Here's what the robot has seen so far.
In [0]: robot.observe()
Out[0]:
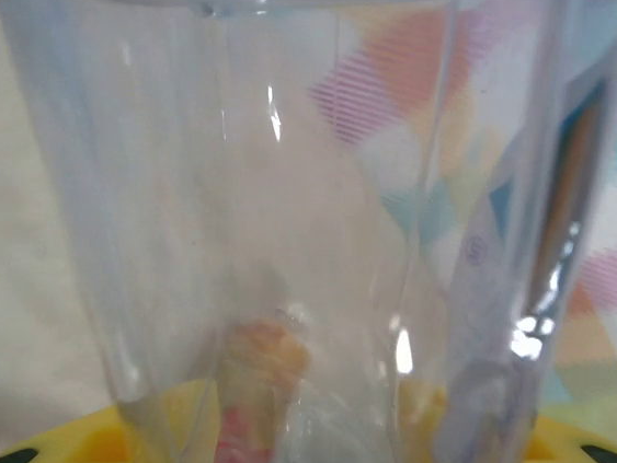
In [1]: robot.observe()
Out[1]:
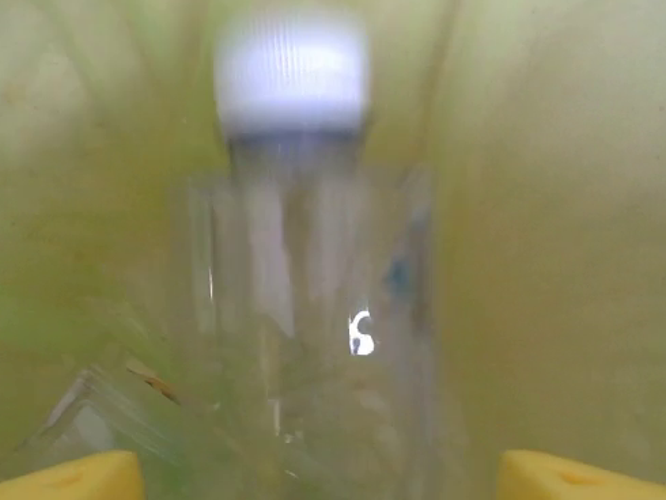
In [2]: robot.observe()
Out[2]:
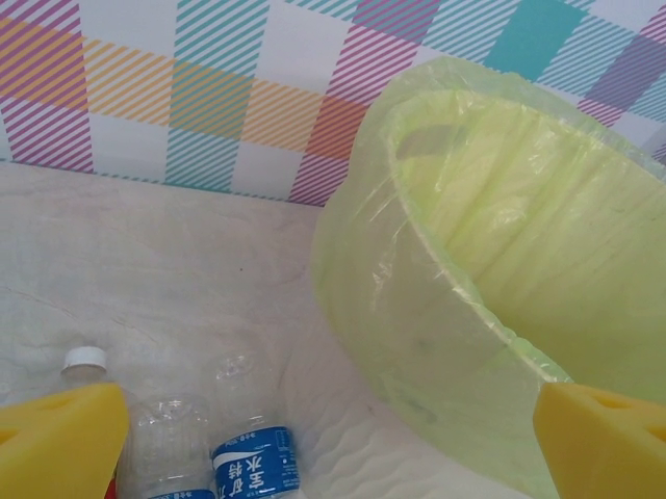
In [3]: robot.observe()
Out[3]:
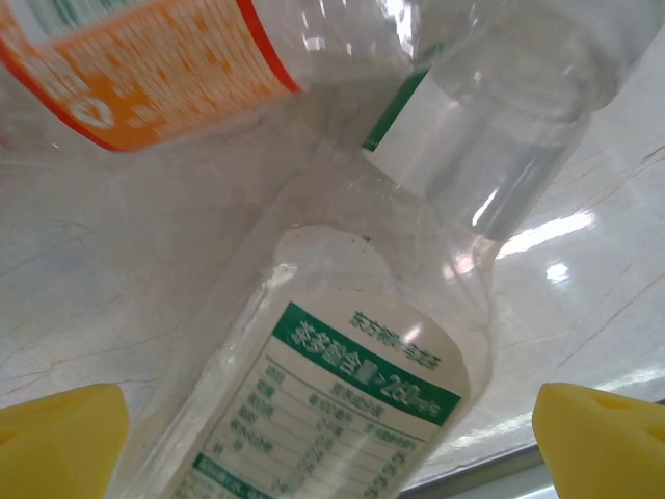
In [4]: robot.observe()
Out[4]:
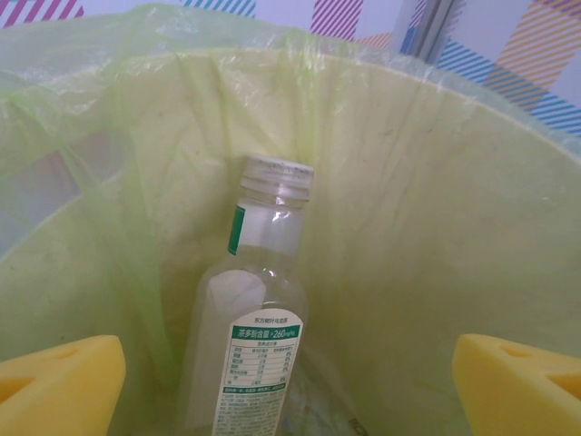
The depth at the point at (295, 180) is 190 mm.
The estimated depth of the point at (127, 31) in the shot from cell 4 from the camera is 152 mm.
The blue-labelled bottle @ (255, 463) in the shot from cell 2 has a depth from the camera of 304 mm.
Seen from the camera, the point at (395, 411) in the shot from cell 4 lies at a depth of 268 mm.
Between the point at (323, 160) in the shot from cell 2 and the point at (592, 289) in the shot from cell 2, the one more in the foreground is the point at (592, 289) in the shot from cell 2.
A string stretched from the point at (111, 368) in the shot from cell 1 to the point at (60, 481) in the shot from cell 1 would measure 138 mm.
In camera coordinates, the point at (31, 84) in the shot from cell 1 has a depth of 126 mm.
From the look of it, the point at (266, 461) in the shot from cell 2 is 305 mm from the camera.
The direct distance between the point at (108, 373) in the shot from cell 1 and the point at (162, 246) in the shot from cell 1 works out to 55 mm.
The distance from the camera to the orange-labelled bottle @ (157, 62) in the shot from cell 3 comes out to 63 mm.
